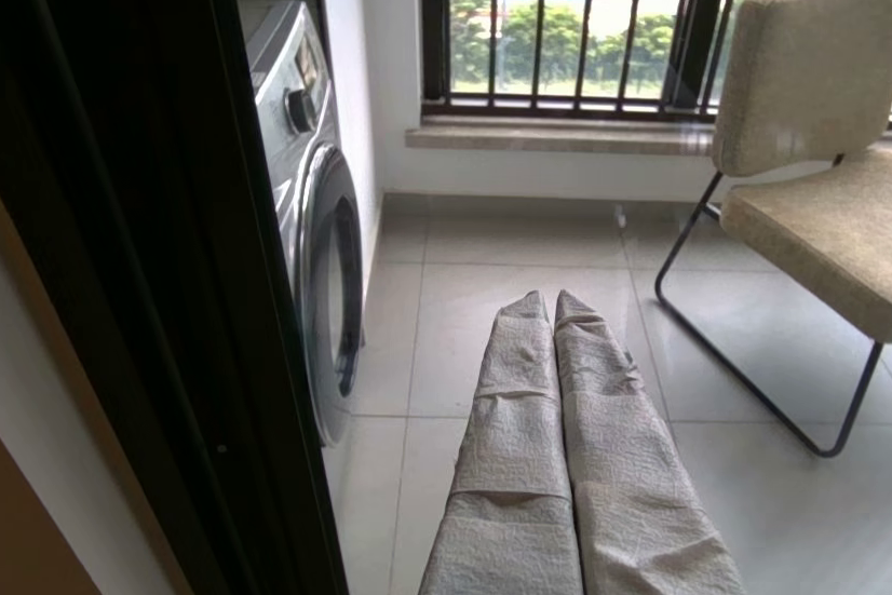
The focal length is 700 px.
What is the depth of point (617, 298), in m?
1.863
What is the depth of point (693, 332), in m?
1.764
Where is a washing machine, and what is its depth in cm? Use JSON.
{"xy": [289, 75], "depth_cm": 93.1}
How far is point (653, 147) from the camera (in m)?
1.972
